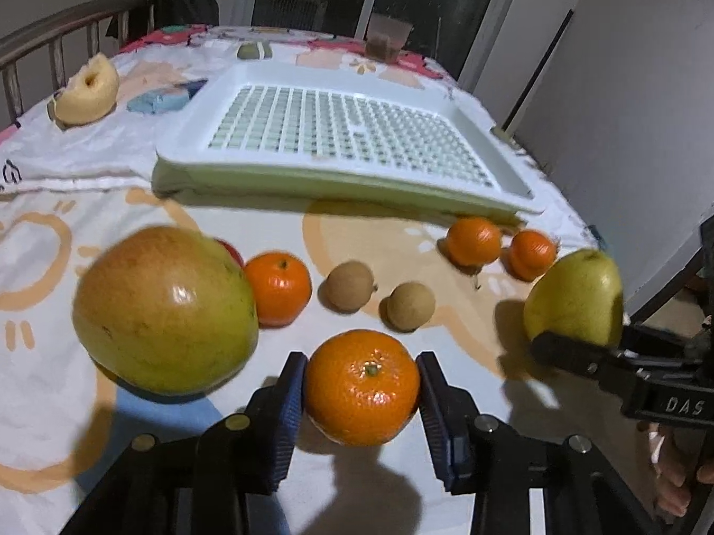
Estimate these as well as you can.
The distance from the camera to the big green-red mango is 8.9 cm.
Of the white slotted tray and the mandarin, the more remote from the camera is the white slotted tray.
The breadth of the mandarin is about 3.6 cm.
